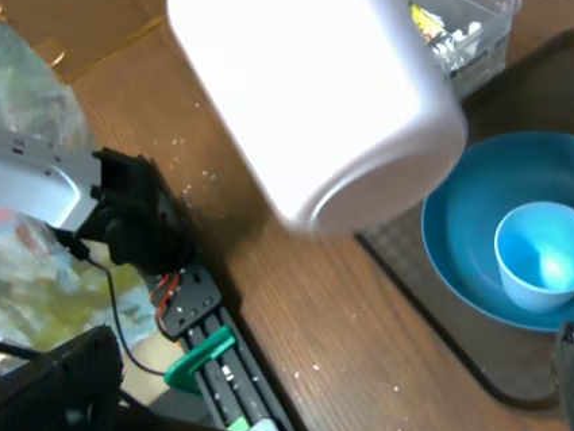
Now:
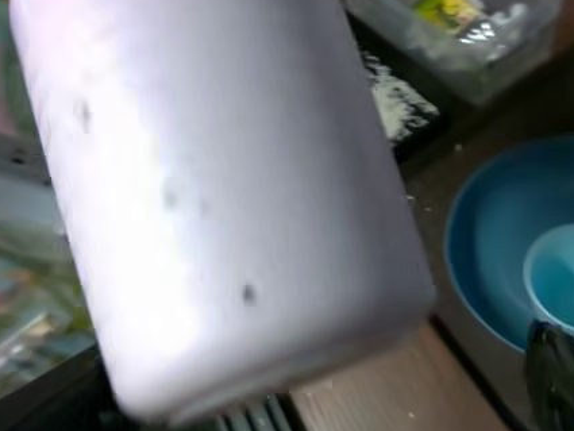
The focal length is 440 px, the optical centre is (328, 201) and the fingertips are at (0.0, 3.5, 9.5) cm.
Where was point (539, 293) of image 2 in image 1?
[506, 261]
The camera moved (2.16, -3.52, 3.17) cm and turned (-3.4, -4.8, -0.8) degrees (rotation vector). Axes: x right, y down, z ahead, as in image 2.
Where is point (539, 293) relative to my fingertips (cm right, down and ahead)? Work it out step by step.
In image 1: (506, 261)
Lens distortion: small
With the camera's turn undone = (506, 261) rotated by (3.4, 4.8, 0.8) degrees = (548, 239)
Parallax in y = 239 - 293 = -54 px
Pixels from centre = 239 - 201 = 38 px
Depth = (focal length * move down - pixels from centre * move ahead) / parallax = (440 * (-3.52) - 38 * 3.17) / (-54) = (-1548.8 - 120.46) / (-54) = -1669.26 / (-54) = 30.9 cm
Right of the camera: about 15.0 cm
Down from the camera: about 6.5 cm
From the fingertips = (right, down, depth) - fingertips = (15.0, 6.5, 30.9) - (0.0, 3.5, 9.5) = (15.0, 3.0, 21.4) cm
Between the fingers? no
